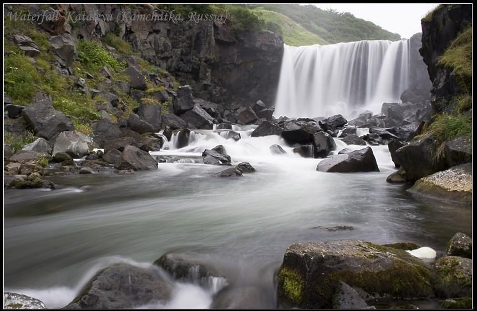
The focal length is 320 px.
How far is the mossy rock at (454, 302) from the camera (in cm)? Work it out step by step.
Opposite edges: (441, 302), (472, 302)
Actual size ≈ 24.0 cm
Size in the image = 472 - 441 = 31 px
Depth = focal length * actual size / size in the image = 320 * 24.0 / 31 = 247.7 cm
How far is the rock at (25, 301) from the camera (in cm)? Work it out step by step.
Opposite edges: (3, 305), (45, 305)
Actual size ≈ 35.7 cm
Size in the image = 45 - 3 = 42 px
Depth = focal length * actual size / size in the image = 320 * 35.7 / 42 = 272.0 cm
